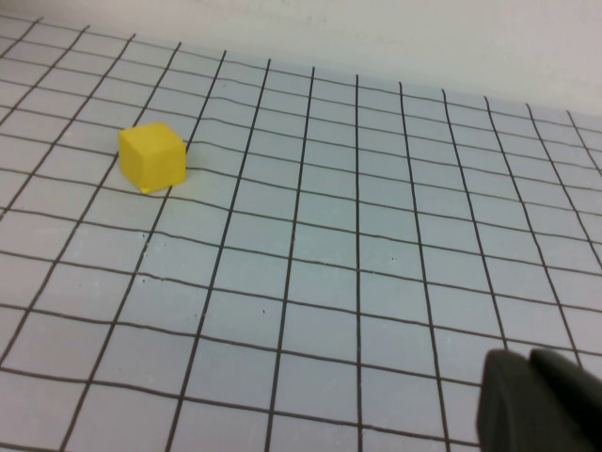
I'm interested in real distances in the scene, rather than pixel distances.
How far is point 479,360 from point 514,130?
0.358 metres

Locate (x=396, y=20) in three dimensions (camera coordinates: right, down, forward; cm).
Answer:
(11.1, -25.0, 65.9)

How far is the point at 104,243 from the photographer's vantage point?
0.414 m

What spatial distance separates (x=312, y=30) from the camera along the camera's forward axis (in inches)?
26.40

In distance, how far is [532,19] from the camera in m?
0.654

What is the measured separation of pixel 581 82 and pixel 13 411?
2.284 feet

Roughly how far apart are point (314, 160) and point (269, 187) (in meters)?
0.066

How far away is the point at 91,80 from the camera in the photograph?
22.52 inches

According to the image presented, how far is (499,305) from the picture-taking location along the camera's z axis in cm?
44.6

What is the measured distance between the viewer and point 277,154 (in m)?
0.536

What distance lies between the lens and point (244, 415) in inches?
13.24

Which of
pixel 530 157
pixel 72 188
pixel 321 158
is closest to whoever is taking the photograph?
pixel 72 188

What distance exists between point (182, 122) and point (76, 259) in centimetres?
19.6

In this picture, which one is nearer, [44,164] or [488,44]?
[44,164]

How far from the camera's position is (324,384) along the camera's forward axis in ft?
1.189

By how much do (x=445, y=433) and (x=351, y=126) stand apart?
34.3cm

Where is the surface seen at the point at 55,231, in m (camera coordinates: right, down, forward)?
(-0.176, -0.005, 0.414)

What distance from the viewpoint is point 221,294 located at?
1.307 ft

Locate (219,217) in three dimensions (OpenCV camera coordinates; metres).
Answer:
(-0.064, -0.016, 0.457)

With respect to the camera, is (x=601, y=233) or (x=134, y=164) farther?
(x=601, y=233)

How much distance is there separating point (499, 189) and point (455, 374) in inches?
9.64

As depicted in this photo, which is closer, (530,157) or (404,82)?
(530,157)

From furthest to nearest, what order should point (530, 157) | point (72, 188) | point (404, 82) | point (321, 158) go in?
point (404, 82) > point (530, 157) > point (321, 158) > point (72, 188)
